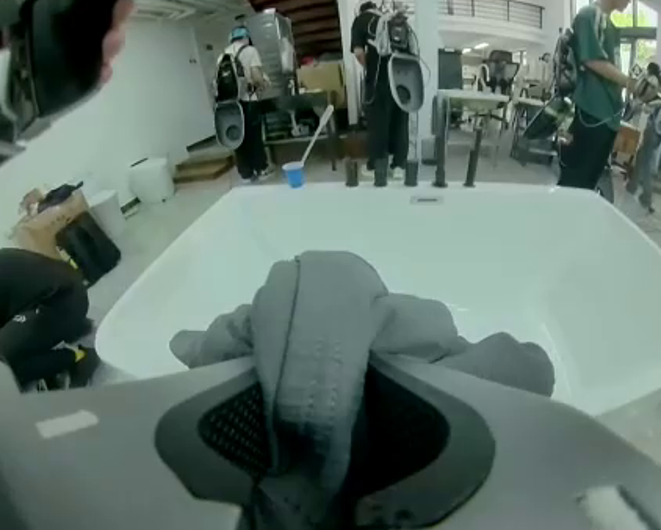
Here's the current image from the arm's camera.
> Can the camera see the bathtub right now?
yes
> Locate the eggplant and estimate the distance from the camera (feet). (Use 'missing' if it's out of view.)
missing
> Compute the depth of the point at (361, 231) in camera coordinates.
2.6 feet
